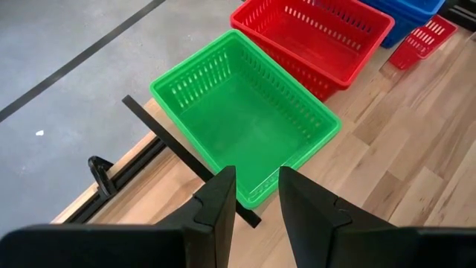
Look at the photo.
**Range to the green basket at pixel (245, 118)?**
29 centimeters

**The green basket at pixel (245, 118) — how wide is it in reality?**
16 centimeters

